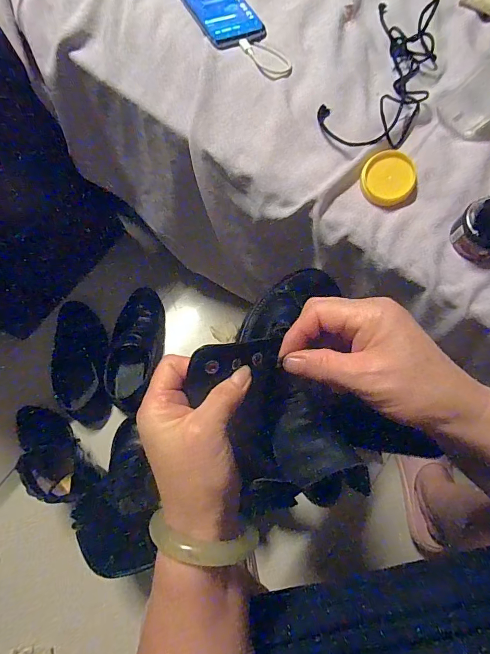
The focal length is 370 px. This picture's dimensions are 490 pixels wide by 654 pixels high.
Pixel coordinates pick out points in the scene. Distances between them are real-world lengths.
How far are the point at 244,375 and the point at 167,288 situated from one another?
0.638 metres

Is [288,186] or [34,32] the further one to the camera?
[34,32]

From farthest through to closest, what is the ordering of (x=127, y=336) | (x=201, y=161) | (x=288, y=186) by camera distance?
(x=127, y=336) > (x=201, y=161) > (x=288, y=186)

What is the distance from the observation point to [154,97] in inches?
17.87

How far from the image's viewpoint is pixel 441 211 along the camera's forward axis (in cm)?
39.0

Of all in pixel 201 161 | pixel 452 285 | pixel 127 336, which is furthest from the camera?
pixel 127 336

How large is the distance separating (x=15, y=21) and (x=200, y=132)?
31.8 cm

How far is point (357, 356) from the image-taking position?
22.3 cm

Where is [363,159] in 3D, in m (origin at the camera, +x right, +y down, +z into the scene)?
(0.130, -0.183, 0.406)

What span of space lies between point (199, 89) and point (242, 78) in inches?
2.02

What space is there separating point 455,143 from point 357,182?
4.46 inches

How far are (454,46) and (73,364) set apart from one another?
2.695ft

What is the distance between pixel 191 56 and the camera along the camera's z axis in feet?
1.449

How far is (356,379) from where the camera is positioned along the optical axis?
22.1cm

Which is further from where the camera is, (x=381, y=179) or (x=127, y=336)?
(x=127, y=336)

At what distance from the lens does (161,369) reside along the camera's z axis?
25.9 cm

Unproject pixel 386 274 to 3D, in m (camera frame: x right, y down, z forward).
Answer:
(0.157, -0.058, 0.413)

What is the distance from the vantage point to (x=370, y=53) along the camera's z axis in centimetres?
44.6

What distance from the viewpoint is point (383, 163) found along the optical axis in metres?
0.398

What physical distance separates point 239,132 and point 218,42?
0.380ft

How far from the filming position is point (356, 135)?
16.26 inches

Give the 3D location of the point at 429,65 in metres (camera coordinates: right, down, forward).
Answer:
(0.224, -0.318, 0.450)
